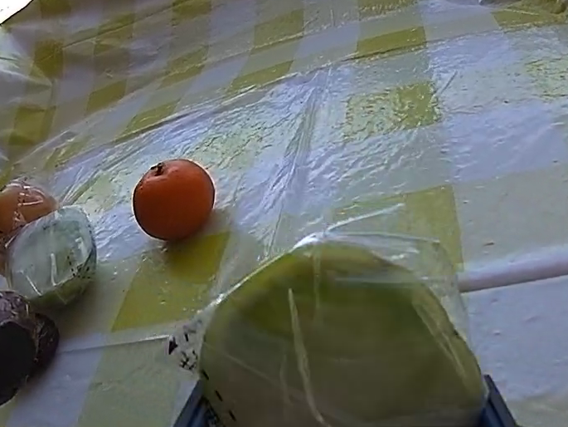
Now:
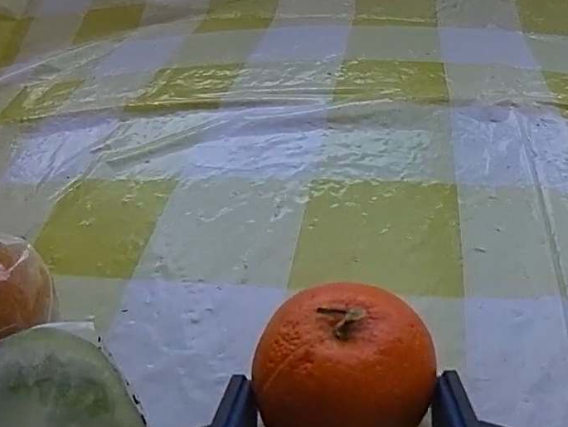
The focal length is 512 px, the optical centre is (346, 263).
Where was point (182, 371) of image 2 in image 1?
[122, 234]
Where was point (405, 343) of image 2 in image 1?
[178, 170]
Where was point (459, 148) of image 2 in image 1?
[279, 102]
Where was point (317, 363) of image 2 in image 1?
[142, 184]
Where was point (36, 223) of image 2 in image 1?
[65, 206]
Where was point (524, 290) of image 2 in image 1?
[284, 155]
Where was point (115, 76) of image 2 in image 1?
[109, 127]
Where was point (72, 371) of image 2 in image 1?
[63, 222]
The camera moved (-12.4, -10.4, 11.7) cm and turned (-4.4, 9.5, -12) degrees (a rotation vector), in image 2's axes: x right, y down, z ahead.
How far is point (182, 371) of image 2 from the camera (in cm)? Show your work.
Same point in image 1: (122, 234)
Lens distortion: too large to triangulate
Estimated depth ≈ 14.5 cm
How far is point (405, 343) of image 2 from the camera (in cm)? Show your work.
Same point in image 1: (178, 170)
Lens distortion: too large to triangulate
Estimated depth ≈ 11.0 cm
